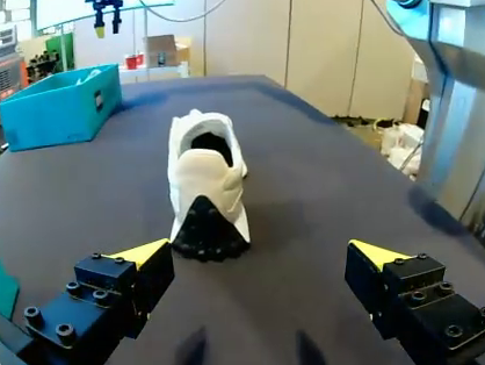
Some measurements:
The shoe at [204, 181] is roughly 7.6 cm across.
